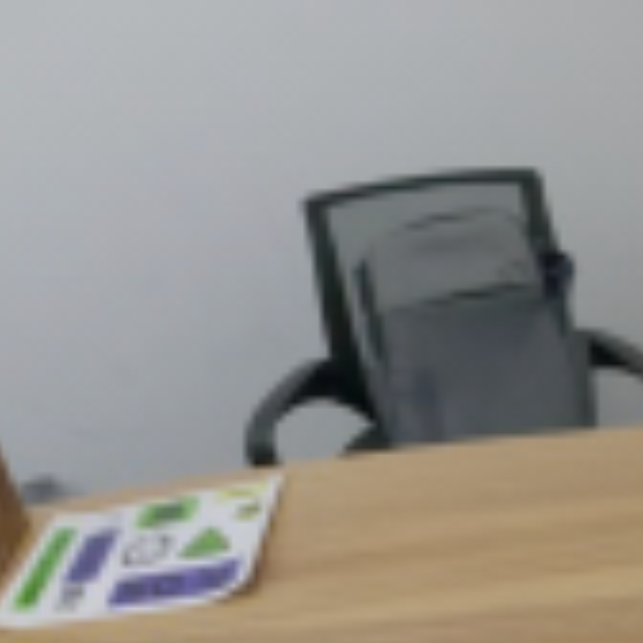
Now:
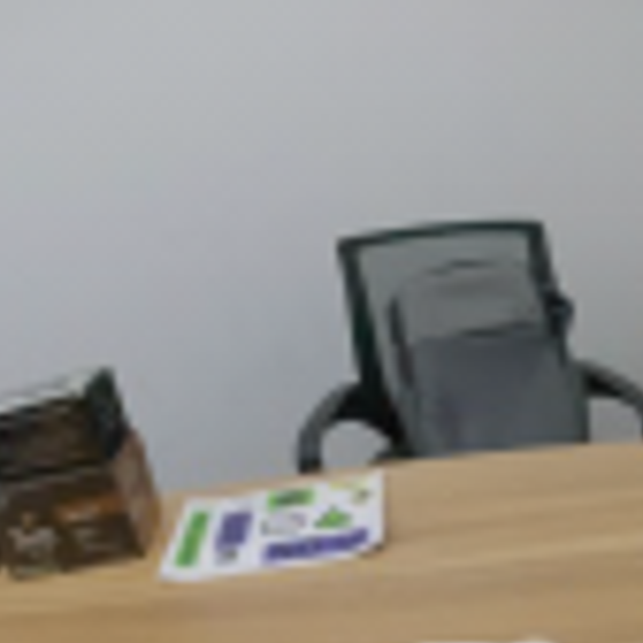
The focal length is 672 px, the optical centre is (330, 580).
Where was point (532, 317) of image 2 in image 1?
[523, 278]
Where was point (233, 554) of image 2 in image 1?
[78, 594]
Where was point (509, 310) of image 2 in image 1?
[497, 269]
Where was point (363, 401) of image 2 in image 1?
[334, 377]
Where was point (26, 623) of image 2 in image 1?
out of view
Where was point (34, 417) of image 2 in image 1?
out of view
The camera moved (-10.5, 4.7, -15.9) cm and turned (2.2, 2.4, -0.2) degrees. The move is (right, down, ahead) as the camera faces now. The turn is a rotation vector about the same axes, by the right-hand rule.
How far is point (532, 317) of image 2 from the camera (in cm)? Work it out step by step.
Match in image 1: (523, 278)
Lens distortion: too large to triangulate
Estimated depth ≈ 111.2 cm
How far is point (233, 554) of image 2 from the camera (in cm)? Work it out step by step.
Match in image 1: (78, 594)
Lens distortion: too large to triangulate
Estimated depth ≈ 58.8 cm
